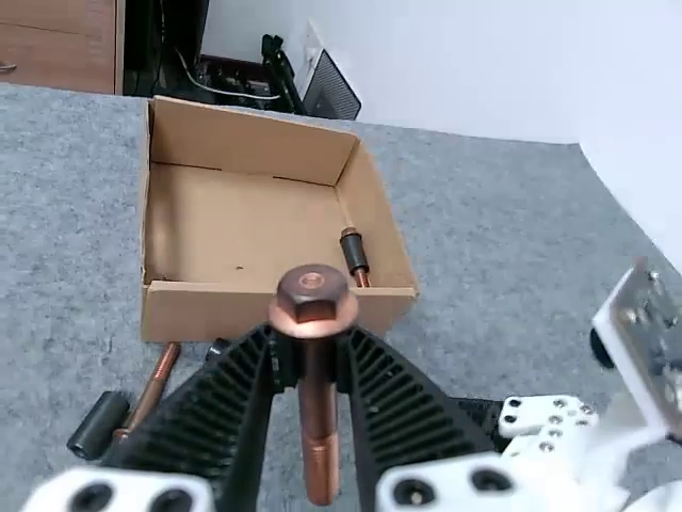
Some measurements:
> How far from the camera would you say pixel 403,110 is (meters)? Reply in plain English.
I'd estimate 0.979 meters.
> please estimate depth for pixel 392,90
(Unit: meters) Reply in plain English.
Close to 1.003 meters.
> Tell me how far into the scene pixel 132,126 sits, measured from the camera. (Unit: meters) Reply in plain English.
That's 0.481 meters.
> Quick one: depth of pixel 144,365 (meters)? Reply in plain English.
Around 0.323 meters.
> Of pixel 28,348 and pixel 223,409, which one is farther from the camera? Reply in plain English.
Pixel 28,348, I'd say.
